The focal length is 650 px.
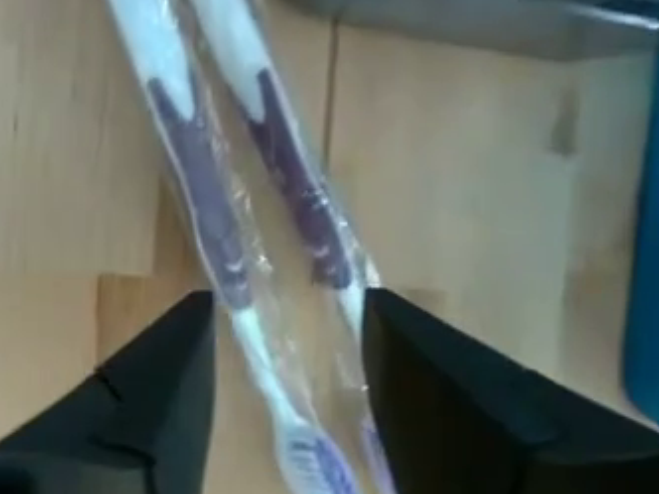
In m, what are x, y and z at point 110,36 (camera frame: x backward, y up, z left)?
(-0.147, 0.050, 0.052)

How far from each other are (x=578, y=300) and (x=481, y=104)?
7.1cm

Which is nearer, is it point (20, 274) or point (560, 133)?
point (20, 274)

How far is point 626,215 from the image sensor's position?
0.223 meters

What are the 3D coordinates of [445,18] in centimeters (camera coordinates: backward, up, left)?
(-16.3, 5.7, -2.8)

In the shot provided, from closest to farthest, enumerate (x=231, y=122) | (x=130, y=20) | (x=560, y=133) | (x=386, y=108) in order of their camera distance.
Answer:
1. (x=130, y=20)
2. (x=231, y=122)
3. (x=386, y=108)
4. (x=560, y=133)

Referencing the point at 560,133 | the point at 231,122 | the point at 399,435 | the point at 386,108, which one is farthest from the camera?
the point at 560,133

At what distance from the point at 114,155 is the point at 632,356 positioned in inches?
6.91

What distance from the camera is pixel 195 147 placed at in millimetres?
151

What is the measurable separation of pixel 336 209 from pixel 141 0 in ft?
0.239

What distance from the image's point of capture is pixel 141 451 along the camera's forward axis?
0.196 feet

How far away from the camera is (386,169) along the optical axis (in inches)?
7.23

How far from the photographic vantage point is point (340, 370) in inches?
7.13

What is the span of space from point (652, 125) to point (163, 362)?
198 mm

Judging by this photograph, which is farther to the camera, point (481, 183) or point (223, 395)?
point (481, 183)

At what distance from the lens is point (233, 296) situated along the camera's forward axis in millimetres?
166

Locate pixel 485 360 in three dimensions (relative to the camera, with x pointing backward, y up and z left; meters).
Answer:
(-0.081, -0.013, -0.018)

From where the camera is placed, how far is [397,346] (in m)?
0.089

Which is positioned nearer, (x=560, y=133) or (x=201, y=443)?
(x=201, y=443)

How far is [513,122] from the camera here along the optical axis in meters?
0.201

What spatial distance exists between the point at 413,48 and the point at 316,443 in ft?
0.368

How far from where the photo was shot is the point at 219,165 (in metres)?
0.160

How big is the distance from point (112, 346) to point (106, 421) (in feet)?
0.318
